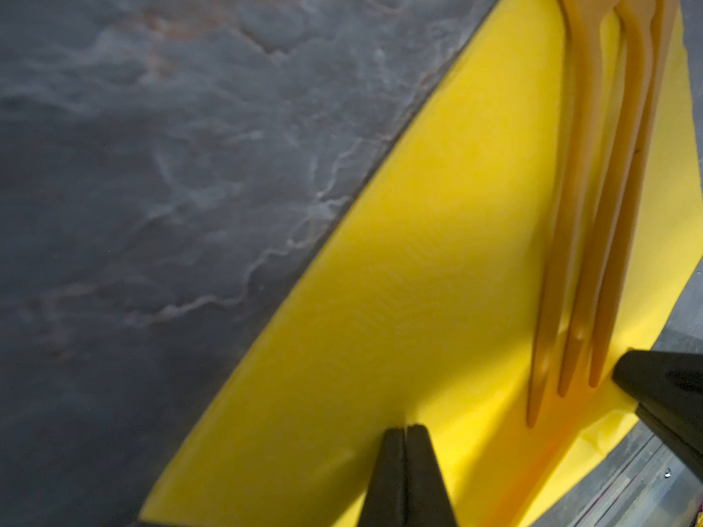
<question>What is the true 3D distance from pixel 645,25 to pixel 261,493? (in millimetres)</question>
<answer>approx 164 millimetres</answer>
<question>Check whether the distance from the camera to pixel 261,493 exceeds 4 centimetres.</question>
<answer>Yes</answer>
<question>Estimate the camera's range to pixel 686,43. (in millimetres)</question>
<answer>115 millimetres.</answer>
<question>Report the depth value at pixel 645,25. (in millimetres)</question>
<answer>Around 91 millimetres.</answer>
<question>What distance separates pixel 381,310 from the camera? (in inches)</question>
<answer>I'd say 3.2 inches.</answer>
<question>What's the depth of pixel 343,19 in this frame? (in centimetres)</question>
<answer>It's 6.2 centimetres away.</answer>
